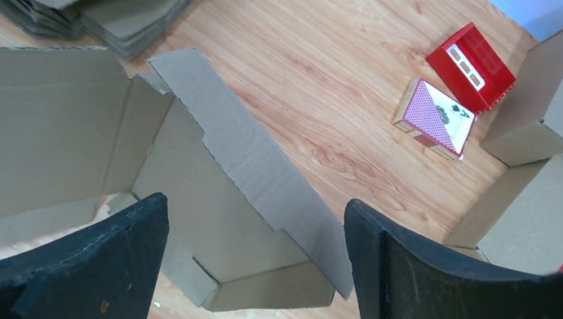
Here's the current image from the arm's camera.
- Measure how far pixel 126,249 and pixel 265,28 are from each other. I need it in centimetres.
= 35.9
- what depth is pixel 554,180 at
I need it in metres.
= 0.424
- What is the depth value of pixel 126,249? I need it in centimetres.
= 10.4
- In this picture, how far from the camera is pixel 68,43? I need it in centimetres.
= 34.9
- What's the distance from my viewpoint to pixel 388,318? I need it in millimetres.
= 93
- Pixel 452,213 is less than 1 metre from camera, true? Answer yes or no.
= yes
